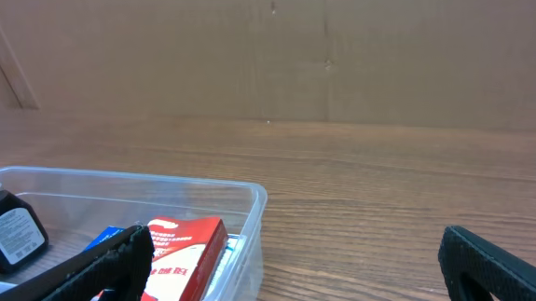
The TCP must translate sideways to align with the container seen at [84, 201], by 238 millimetres to the left.
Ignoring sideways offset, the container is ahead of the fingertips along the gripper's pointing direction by 205 millimetres.
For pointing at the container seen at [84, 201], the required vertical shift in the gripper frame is down.
